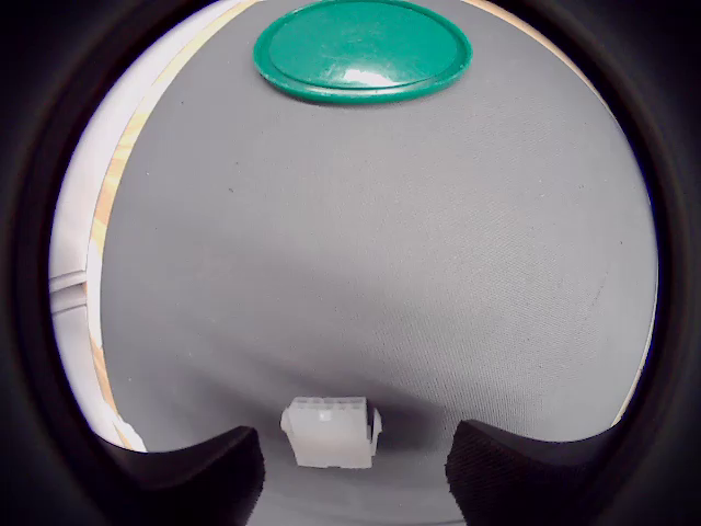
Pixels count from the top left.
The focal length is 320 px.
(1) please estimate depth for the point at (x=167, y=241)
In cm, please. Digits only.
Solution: 9.1
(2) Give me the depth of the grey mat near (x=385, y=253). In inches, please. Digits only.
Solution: 3.3
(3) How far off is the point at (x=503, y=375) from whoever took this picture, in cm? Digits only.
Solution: 8.3
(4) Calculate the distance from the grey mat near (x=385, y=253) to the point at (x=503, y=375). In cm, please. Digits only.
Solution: 5.6
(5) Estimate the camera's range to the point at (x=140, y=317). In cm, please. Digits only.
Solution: 9.4
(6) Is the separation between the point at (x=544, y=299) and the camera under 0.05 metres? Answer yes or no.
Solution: No
